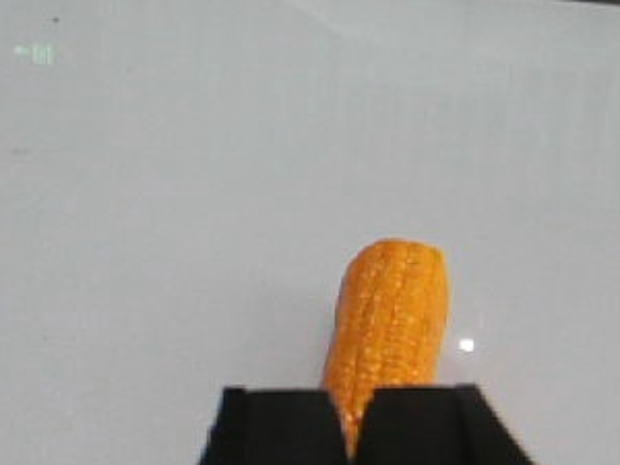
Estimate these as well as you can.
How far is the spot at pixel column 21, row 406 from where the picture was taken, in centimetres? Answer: About 39.2 cm.
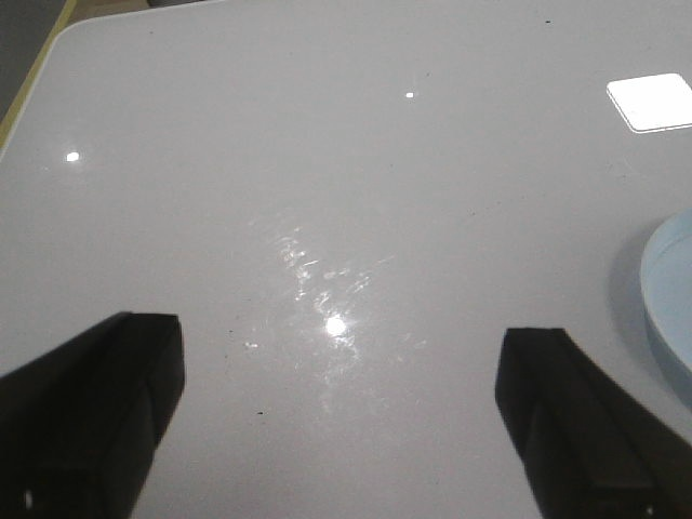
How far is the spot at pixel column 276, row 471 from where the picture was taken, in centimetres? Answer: About 33.6 cm.
